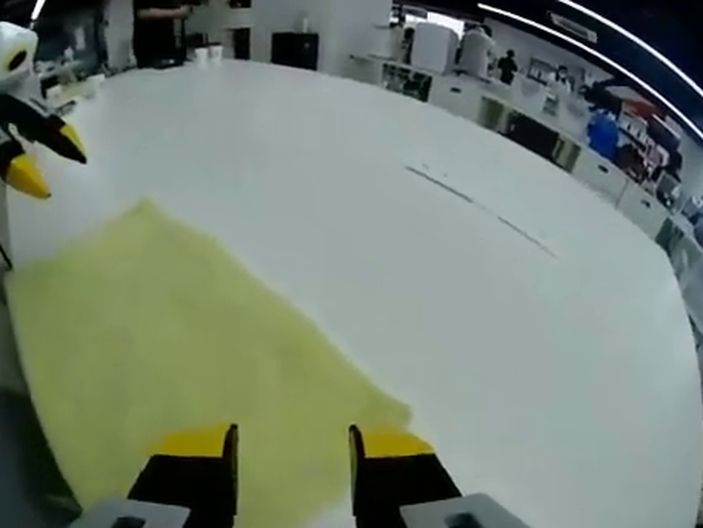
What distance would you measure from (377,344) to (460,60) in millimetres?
4177

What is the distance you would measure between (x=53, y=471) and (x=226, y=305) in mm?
195

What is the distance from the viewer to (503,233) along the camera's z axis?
43.8 cm

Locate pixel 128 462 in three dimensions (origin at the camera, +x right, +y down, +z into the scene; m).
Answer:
(-0.130, 0.121, 0.135)

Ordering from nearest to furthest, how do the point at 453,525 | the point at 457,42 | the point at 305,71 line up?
1. the point at 453,525
2. the point at 305,71
3. the point at 457,42

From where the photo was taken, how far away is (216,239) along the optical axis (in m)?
0.316

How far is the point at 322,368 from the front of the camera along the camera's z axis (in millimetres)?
227

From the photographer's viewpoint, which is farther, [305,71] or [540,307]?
[305,71]

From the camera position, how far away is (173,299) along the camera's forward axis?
24.3cm

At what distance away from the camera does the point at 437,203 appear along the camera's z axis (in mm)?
458

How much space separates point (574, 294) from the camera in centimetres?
37.0

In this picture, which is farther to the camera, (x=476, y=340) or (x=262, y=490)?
(x=476, y=340)

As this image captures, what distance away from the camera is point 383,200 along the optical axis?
434 millimetres

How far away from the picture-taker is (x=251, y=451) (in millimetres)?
168

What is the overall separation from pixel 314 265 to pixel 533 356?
237mm

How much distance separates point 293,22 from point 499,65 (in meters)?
4.307

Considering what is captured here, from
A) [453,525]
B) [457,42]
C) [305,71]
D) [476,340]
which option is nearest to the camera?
[453,525]

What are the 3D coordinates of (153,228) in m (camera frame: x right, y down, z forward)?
(-0.216, -0.042, 0.310)

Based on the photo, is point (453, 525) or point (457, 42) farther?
point (457, 42)

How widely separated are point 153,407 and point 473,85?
8.455 ft

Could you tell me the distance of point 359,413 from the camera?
0.204m

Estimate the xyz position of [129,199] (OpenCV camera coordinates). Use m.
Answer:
(-0.285, -0.091, 0.350)

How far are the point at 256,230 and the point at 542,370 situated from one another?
33.0 centimetres
